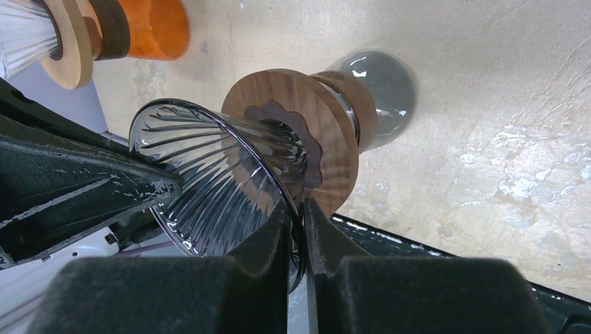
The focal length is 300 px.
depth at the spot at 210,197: 18.0cm
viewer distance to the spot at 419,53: 25.0cm
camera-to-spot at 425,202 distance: 29.8cm
